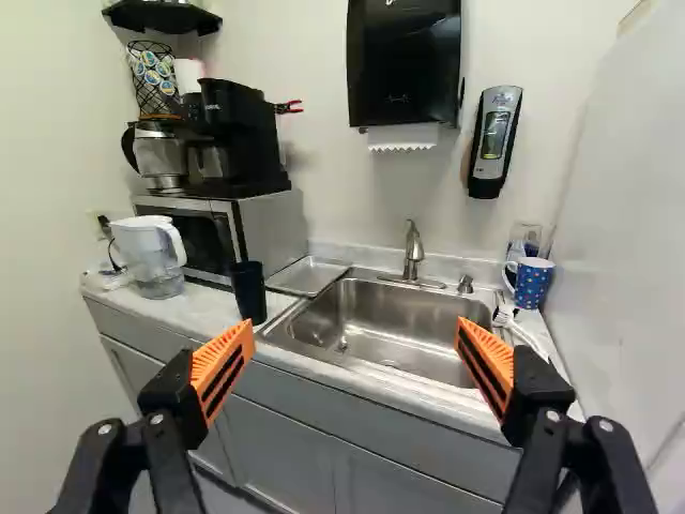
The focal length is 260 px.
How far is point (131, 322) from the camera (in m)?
0.824
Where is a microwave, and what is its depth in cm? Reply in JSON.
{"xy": [225, 232], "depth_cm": 79.8}
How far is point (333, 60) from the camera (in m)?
0.863
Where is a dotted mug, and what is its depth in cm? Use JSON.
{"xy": [533, 270], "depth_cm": 70.4}
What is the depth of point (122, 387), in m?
1.070
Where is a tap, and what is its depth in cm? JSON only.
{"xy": [414, 254], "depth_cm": 89.0}
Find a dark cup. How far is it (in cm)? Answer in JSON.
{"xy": [246, 273], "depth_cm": 67.3}
